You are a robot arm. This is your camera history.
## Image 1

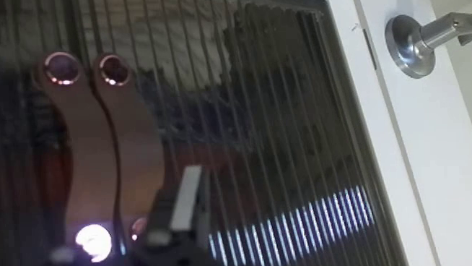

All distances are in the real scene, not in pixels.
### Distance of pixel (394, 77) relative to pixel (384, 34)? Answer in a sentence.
Pixel (394, 77) lies at a distance from pixel (384, 34) of about 5.8 centimeters.

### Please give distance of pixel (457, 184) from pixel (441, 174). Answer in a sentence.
distance from pixel (457, 184) to pixel (441, 174) is roughly 3.0 centimeters

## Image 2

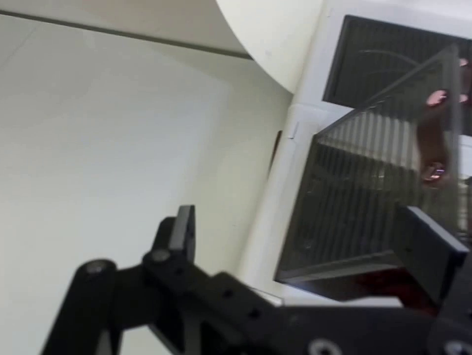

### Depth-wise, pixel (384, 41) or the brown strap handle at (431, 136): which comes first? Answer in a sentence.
Comparing pixel (384, 41) with the brown strap handle at (431, 136), the nearer to the camera is the brown strap handle at (431, 136).

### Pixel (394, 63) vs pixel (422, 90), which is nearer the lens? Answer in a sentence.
In the comparison between pixel (394, 63) and pixel (422, 90), the closer to the camera is pixel (422, 90).

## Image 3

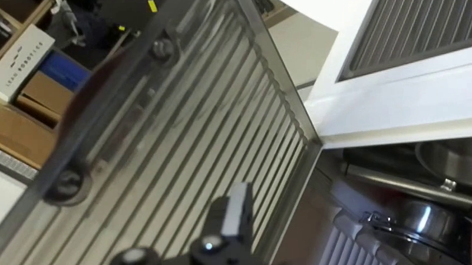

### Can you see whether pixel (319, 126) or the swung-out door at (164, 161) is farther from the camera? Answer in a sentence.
For pixel (319, 126) versus the swung-out door at (164, 161), the deeper object is pixel (319, 126).

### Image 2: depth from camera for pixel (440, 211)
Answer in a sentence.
The distance between the camera and pixel (440, 211) comes out to 23.1 centimeters.

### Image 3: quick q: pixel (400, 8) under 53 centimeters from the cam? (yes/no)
yes

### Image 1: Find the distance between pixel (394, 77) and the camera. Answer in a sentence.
Pixel (394, 77) is at a depth of 66.1 centimeters.

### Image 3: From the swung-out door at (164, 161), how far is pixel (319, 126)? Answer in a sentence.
A string stretched from the swung-out door at (164, 161) to pixel (319, 126) would measure 18.7 centimeters.

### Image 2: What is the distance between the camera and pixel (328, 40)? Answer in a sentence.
The photo places pixel (328, 40) at a depth of 59.8 centimeters.

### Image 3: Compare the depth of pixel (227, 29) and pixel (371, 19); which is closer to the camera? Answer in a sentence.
Looking at pixel (227, 29) and pixel (371, 19), what sits nearer the lens is pixel (227, 29).

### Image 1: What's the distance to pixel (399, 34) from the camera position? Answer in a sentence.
Pixel (399, 34) has a depth from the camera of 68.4 centimeters.

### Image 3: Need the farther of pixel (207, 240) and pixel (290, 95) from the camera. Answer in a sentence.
Of pixel (207, 240) and pixel (290, 95), the more distant from the viewpoint is pixel (290, 95).

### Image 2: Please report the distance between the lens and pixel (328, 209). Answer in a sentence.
In camera coordinates, pixel (328, 209) has a depth of 33.2 centimeters.

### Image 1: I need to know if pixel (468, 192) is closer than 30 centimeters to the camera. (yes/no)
no

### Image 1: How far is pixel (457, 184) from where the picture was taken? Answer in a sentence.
The camera is separated from pixel (457, 184) by 67.0 centimeters.

